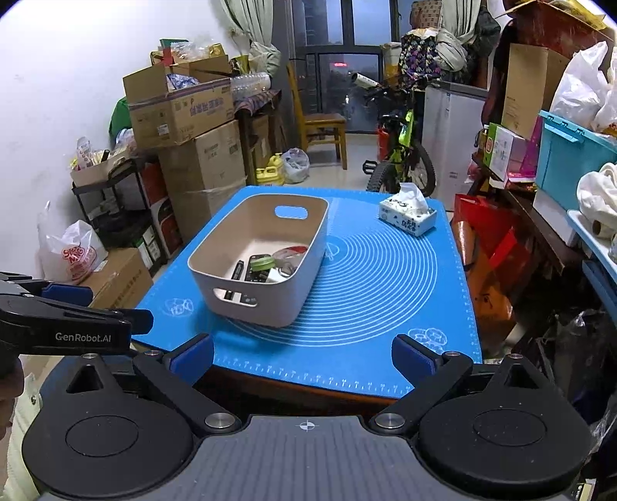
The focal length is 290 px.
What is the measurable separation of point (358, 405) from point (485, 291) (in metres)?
0.711

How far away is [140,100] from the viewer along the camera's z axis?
0.886m

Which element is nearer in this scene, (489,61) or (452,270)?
(452,270)

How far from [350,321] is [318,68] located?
3.230 m

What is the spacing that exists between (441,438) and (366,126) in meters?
3.605

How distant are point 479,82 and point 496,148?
3.994ft

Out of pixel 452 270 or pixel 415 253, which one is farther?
pixel 415 253

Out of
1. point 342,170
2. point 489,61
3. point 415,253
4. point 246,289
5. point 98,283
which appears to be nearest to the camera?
point 246,289

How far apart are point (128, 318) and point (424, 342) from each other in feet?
1.428

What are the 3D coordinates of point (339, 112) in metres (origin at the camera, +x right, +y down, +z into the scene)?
(0.368, -1.876, 3.038)

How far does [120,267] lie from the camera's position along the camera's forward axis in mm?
1047

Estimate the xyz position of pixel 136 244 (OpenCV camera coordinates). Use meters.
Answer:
(-0.820, -0.126, 1.197)

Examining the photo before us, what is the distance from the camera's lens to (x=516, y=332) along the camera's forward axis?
86.7 cm

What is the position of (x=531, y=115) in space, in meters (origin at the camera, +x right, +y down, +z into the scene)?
(0.859, -0.600, 0.739)

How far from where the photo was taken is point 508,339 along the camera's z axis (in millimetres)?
887

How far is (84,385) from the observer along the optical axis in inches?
2.50

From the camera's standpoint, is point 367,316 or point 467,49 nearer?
point 367,316

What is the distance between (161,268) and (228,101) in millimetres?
933

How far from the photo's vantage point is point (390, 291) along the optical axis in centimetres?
55.1

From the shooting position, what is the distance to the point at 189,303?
0.552 metres

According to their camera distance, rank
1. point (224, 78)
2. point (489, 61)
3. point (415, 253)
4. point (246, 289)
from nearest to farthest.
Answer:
1. point (246, 289)
2. point (415, 253)
3. point (224, 78)
4. point (489, 61)

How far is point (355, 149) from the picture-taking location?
2748 millimetres

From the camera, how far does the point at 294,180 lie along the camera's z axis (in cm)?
208.3
